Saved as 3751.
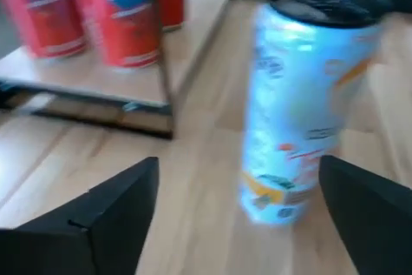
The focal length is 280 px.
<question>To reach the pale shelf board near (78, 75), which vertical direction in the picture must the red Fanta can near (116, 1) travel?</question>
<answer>Down</answer>
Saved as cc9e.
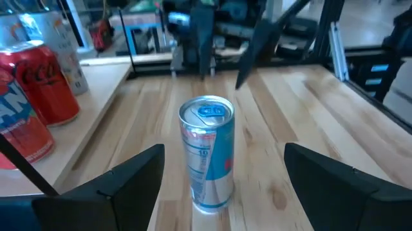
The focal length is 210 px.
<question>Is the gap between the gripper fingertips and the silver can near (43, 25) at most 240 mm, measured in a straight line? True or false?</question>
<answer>False</answer>
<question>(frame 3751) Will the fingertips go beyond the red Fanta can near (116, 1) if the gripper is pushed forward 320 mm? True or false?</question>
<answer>True</answer>
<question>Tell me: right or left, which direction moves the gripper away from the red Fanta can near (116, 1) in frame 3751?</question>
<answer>Right</answer>
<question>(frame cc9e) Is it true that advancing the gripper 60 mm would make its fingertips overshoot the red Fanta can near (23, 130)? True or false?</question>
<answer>False</answer>
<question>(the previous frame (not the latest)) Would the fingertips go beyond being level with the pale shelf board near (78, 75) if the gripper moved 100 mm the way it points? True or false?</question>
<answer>False</answer>
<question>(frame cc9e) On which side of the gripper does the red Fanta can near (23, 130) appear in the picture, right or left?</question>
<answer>Left</answer>
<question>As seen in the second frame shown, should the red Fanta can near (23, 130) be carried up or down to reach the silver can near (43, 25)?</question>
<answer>Up</answer>
